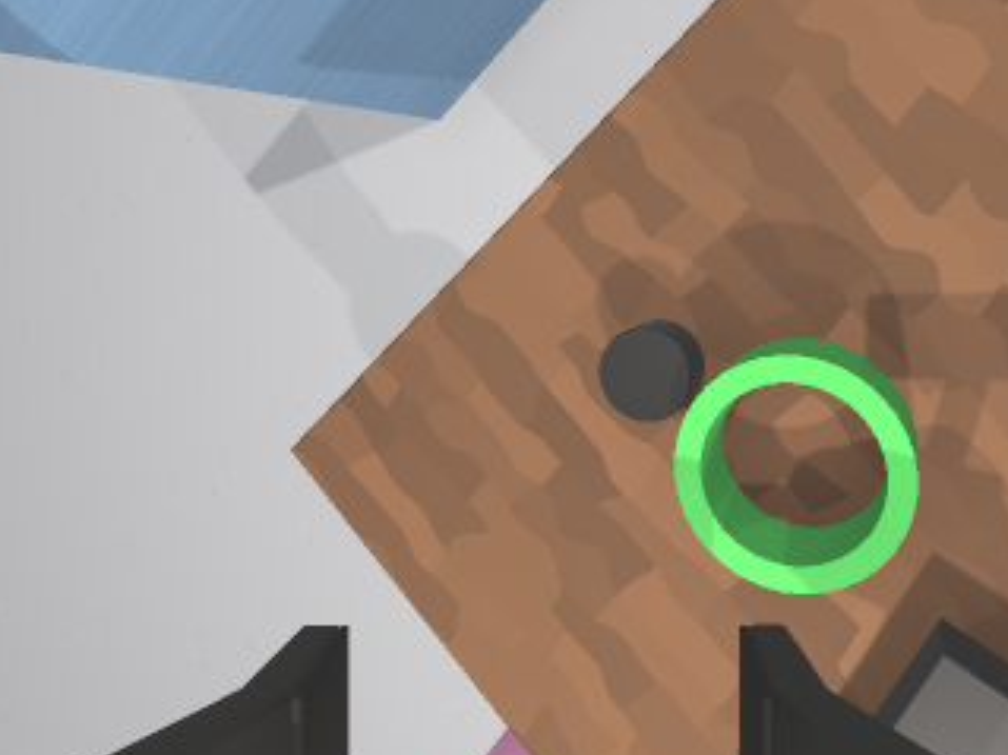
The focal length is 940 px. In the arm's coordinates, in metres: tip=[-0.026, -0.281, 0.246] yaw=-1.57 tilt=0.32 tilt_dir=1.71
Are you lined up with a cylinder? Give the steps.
Cylinder: pixel (652, 371)
Spot straight below the gripper: (788, 368)
Error right in the picture: about -0.057 m
Error up in the picture: about 0.001 m
Picture right, in the arm's axes = (cos(yaw), sin(yaw)) = (cos(-1.57), sin(-1.57)) = (0.001, -1.000)
Picture up, in the arm's axes = (-sin(yaw), cos(yaw)) = (1.000, 0.001)
Move = error right * picture right + error up * picture up = -0.057 * (0.001, -1.000) + 0.001 * (1.000, 0.001) = (0.001, 0.057) m
New position = tip + move = (-0.026, -0.281) + (0.001, 0.057) = (-0.025, -0.224) m
Length of the move = sqrt(0.001^2 + 0.057^2) = 0.057 m
Lined up (within 0.02 m)? 0.057 >= 0.02, so no
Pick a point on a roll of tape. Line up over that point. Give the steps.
Roll of tape: pixel (766, 535)
Spot straight below the gripper: (788, 368)
Error right in the picture: about -0.006 m
Error up in the picture: about -0.070 m
Picture right, in the arm's axes = (cos(yaw), sin(yaw)) = (cos(-1.57), sin(-1.57)) = (0.001, -1.000)
Picture up, in the arm's axes = (-sin(yaw), cos(yaw)) = (1.000, 0.001)
Move = error right * picture right + error up * picture up = -0.006 * (0.001, -1.000) + (-0.070) * (1.000, 0.001) = (-0.070, 0.006) m
New position = tip + move = (-0.026, -0.281) + (-0.070, 0.006) = (-0.096, -0.275) m
Length of the move = sqrt((-0.070)^2 + 0.006^2) = 0.070 m
Lined up already (within 0.02 m)? 0.070 >= 0.02, so no
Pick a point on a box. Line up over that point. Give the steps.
Box: pixel (971, 709)
Spot straight below the gripper: (788, 368)
Error right in the picture: about 0.079 m
Error up in the picture: about -0.127 m
Picture right, in the arm's axes = (cos(yaw), sin(yaw)) = (cos(-1.57), sin(-1.57)) = (0.001, -1.000)
Picture up, in the arm's axes = (-sin(yaw), cos(yaw)) = (1.000, 0.001)
Move = error right * picture right + error up * picture up = 0.079 * (0.001, -1.000) + (-0.127) * (1.000, 0.001) = (-0.127, -0.079) m
New position = tip + move = (-0.026, -0.281) + (-0.127, -0.079) = (-0.153, -0.360) m
Length of the move = sqrt((-0.127)^2 + (-0.079)^2) = 0.150 m
Lined up already (within 0.02 m)? 0.150 >= 0.02, so no
